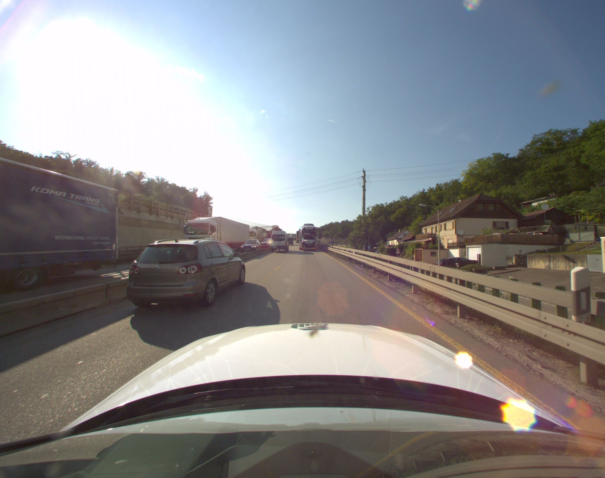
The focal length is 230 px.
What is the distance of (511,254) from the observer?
80.7ft

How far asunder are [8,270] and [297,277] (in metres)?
8.94

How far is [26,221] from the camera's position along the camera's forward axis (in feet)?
23.5

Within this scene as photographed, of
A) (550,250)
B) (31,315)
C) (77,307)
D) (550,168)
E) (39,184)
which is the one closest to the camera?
(31,315)

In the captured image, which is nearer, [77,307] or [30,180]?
[77,307]

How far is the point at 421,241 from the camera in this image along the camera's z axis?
40.5 meters

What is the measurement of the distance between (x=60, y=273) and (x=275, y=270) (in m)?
8.19

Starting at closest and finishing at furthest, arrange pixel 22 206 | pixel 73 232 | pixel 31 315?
pixel 31 315
pixel 22 206
pixel 73 232

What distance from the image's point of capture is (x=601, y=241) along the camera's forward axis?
50.2 feet

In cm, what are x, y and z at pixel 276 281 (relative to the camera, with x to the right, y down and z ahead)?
(-110, 158, 825)

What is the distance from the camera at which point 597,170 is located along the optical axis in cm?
4690

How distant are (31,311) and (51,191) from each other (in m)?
6.16

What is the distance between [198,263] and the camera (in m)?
4.85

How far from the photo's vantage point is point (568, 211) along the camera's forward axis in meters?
32.4

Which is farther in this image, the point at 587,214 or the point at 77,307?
the point at 587,214

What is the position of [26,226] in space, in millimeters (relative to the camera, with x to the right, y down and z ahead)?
(-8885, -366, 7187)

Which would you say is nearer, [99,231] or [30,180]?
[30,180]

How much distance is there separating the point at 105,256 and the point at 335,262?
11987 mm

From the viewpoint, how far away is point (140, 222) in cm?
2187

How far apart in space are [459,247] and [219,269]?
35397mm

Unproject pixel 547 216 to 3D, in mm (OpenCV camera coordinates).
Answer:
(33312, -2823, 31257)

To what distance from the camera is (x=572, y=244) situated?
22.7 meters

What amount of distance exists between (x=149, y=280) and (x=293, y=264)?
10138mm
